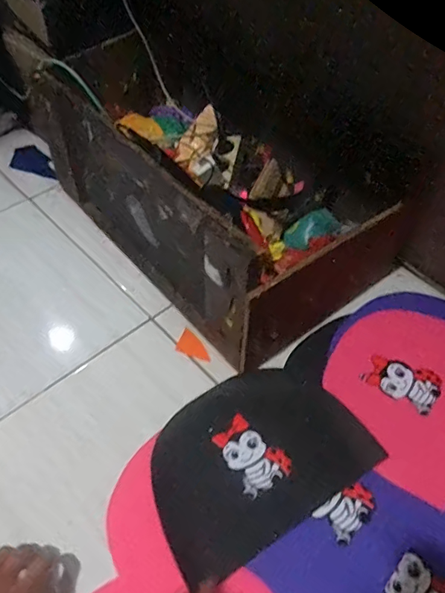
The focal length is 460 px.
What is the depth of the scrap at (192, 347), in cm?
70.4
